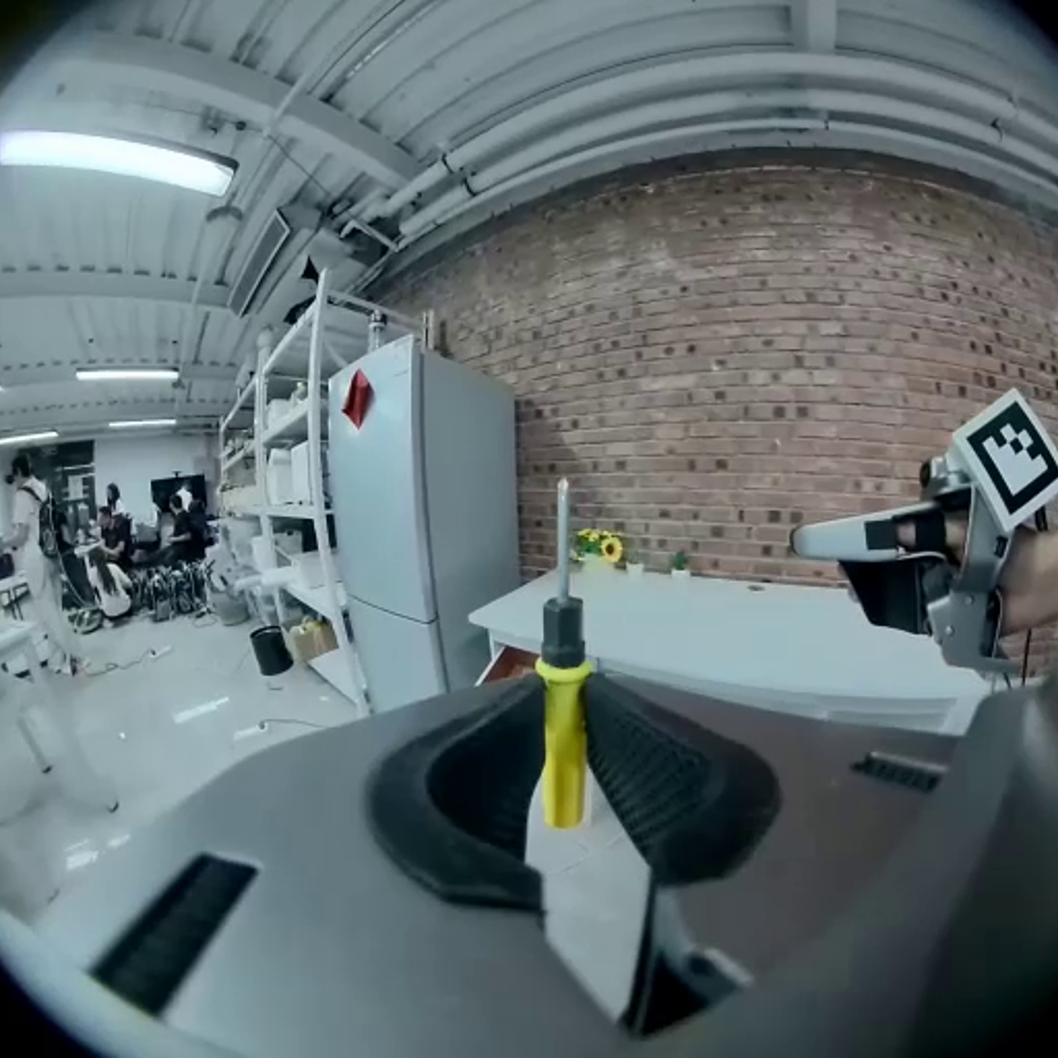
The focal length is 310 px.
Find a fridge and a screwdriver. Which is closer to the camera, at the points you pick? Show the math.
Fridge: pixel (424, 515), depth ≈ 85.8 cm
Screwdriver: pixel (558, 734), depth ≈ 10.5 cm
Compare the depths: 10.5 < 85.8
Closer to the camera: screwdriver
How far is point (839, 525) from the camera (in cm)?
17.4
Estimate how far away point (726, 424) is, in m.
0.957
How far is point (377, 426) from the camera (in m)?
0.840
